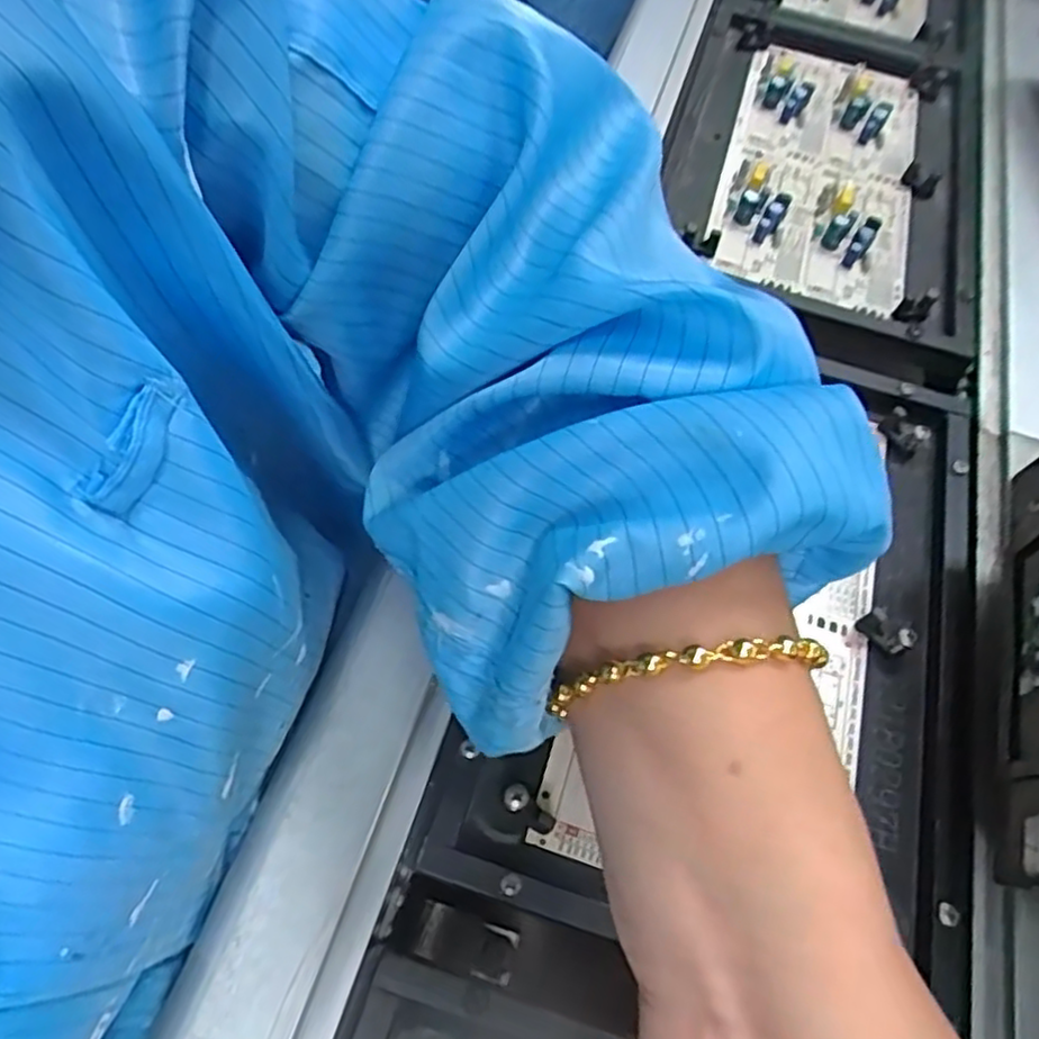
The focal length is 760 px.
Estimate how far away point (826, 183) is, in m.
0.44
